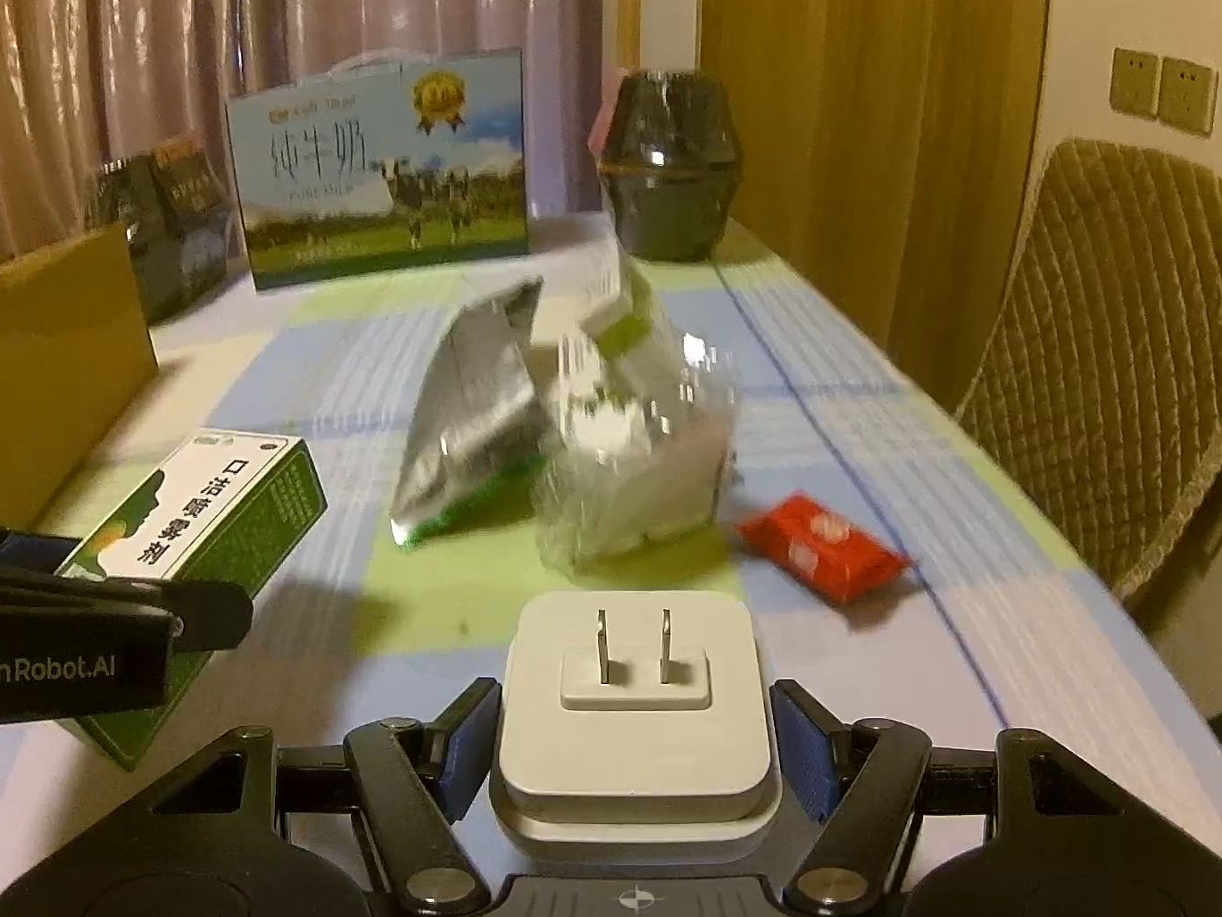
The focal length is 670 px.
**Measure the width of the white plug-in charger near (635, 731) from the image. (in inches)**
approximately 2.0 in

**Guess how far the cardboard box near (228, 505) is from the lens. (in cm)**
approximately 16.9 cm

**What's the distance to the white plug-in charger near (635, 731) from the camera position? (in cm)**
approximately 11.7 cm

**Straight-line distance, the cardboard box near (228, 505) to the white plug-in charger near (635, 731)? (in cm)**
approximately 13.7 cm

